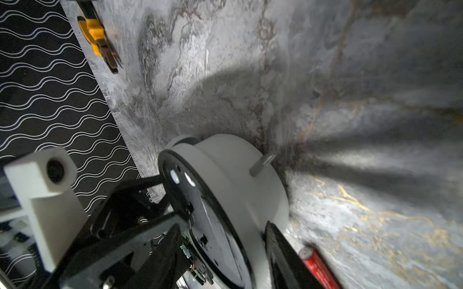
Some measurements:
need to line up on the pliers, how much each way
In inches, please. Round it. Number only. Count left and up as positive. (9, 5)
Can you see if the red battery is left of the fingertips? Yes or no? no
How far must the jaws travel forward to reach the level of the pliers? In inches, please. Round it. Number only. 10
